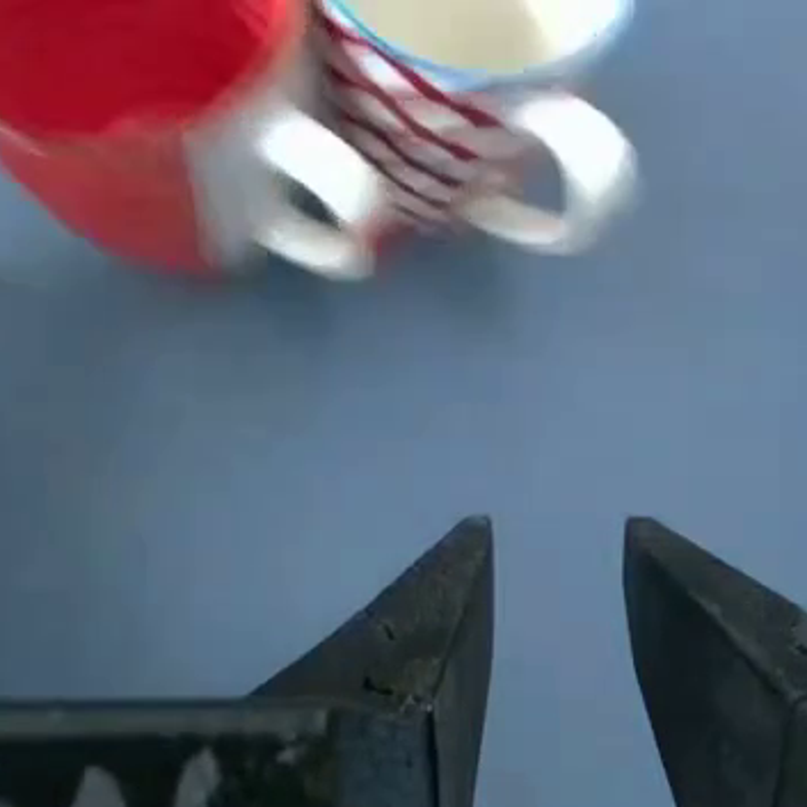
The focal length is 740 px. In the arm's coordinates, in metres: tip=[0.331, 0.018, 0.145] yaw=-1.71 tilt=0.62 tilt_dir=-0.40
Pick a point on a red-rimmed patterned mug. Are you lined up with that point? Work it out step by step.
Red-rimmed patterned mug: pixel (453, 72)
Going straight down, the gripper lands at: (445, 582)
Offset right in the image ≈ -0.012 m
Offset up in the image ≈ 0.113 m
Image right, in the arm's axes = (cos(yaw), sin(yaw)) = (cos(-1.71), sin(-1.71)) = (-0.139, -0.990)
Image up, in the arm's axes = (-sin(yaw), cos(yaw)) = (0.990, -0.139)
Move = offset right * image right + offset up * image up = -0.012 * (-0.139, -0.990) + 0.113 * (0.990, -0.139) = (0.114, -0.004) m
Target = tip + move = (0.331, 0.018) + (0.114, -0.004) = (0.445, 0.014) m
Distance to move = sqrt(0.114^2 + (-0.004)^2) = 0.114 m
Lined up (within 0.02 m)? 0.114 >= 0.02, so no
